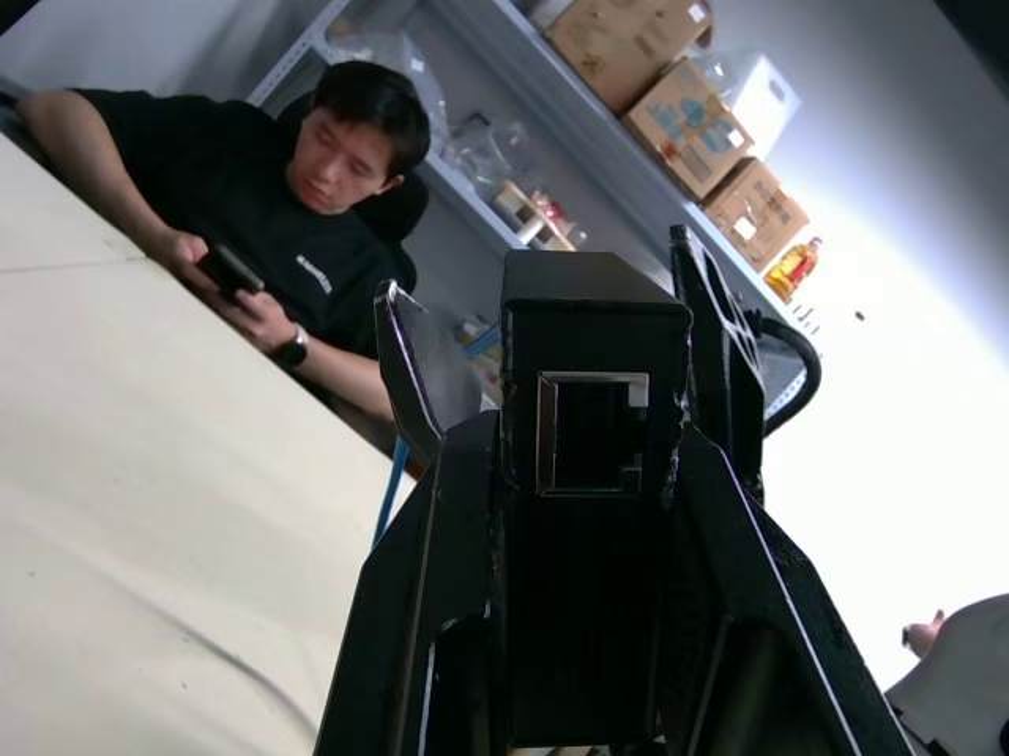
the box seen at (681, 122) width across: 25 cm
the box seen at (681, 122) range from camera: 136 cm
